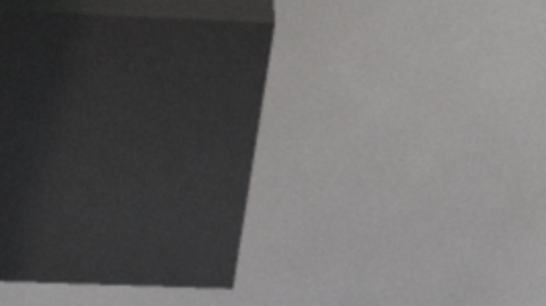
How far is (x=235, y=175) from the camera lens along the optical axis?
0.10 metres

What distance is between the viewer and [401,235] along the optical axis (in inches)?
6.58

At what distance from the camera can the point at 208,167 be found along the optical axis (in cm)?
9.8

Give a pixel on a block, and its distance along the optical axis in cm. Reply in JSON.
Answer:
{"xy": [50, 60], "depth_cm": 8.7}

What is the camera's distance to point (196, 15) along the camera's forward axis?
8.5 centimetres

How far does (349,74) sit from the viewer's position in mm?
140
